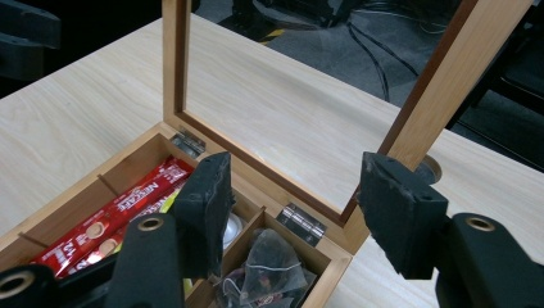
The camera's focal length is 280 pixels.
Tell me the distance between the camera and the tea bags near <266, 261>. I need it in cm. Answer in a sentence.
Along the camera's viewing axis, the tea bags near <266, 261> are 21.0 cm out.
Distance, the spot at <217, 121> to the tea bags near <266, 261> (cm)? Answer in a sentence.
The vector from the spot at <217, 121> to the tea bags near <266, 261> has a length of 12.8 cm.
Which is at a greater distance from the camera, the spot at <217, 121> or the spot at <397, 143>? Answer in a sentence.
Of the spot at <217, 121> and the spot at <397, 143>, the one with the larger depth is the spot at <217, 121>.
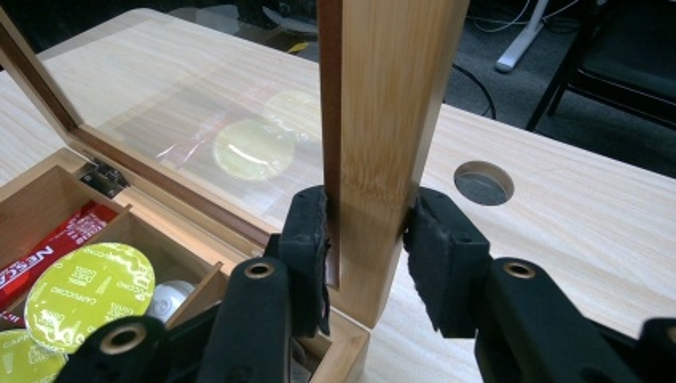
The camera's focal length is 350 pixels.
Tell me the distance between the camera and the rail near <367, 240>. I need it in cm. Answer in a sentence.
Along the camera's viewing axis, the rail near <367, 240> is 9.6 cm out.
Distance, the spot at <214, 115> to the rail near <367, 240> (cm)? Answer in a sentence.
The vector from the spot at <214, 115> to the rail near <367, 240> has a length of 30.9 cm.
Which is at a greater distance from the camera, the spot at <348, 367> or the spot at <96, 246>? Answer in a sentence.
Of the spot at <348, 367> and the spot at <96, 246>, the one with the larger depth is the spot at <96, 246>.
